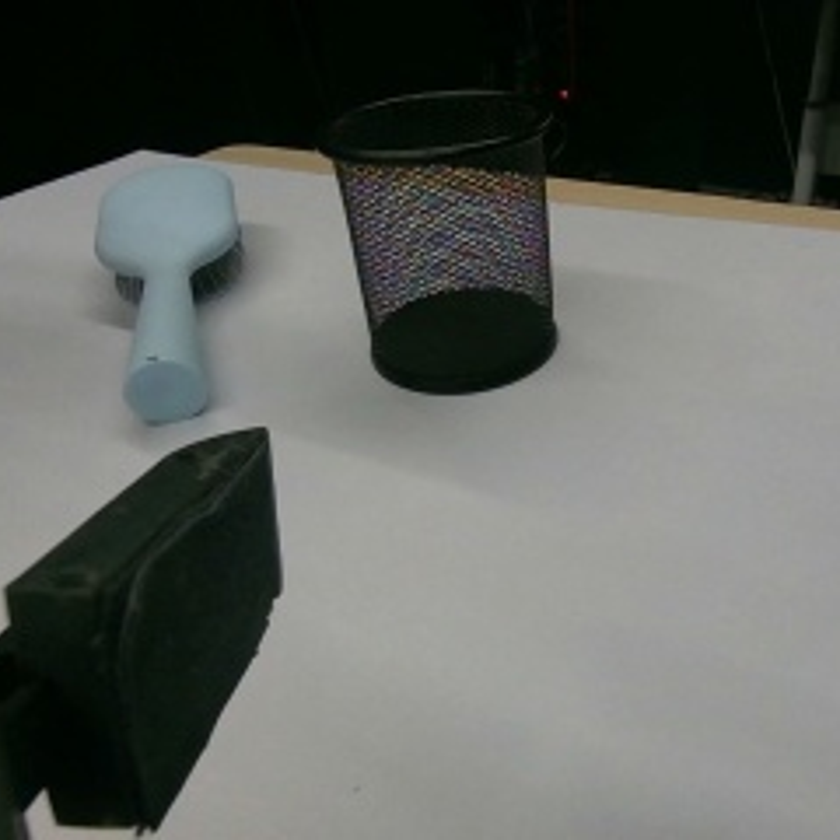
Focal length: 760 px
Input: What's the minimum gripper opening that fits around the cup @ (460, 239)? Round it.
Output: Around 8 centimetres
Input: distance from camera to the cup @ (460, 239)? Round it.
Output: Around 27 centimetres
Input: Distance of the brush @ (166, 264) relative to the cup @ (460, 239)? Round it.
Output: Around 17 centimetres
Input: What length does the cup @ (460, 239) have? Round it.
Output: Around 13 centimetres
